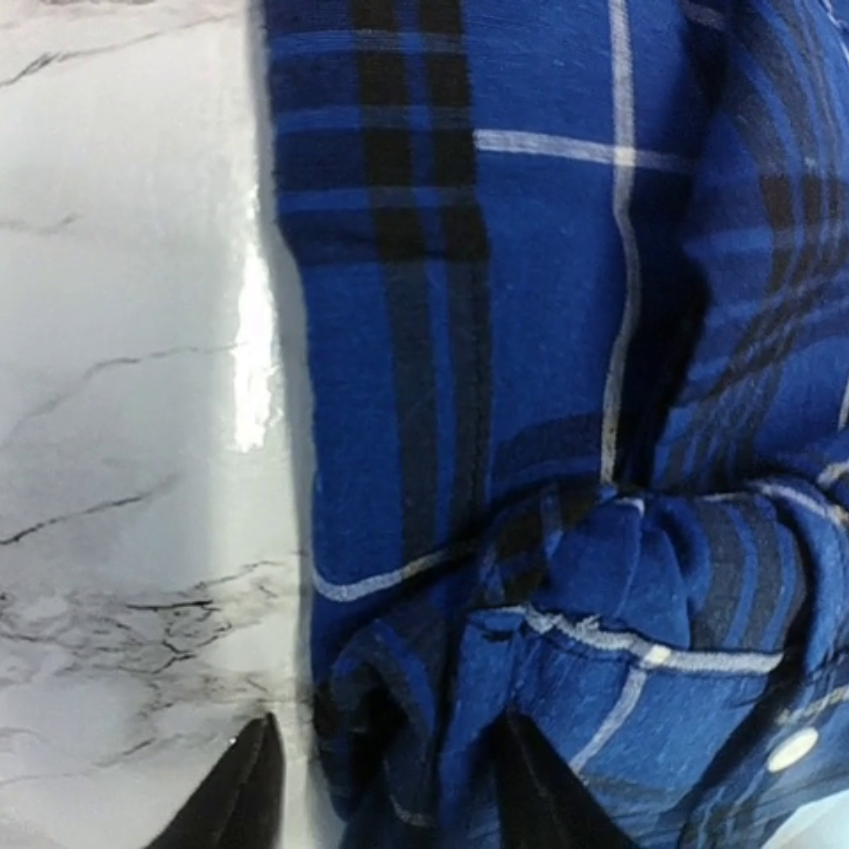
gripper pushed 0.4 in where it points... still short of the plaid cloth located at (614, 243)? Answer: yes
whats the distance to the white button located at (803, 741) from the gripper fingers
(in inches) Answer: 3.4
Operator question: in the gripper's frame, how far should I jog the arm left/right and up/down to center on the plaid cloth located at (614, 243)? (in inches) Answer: 1.4 right / 3.1 up
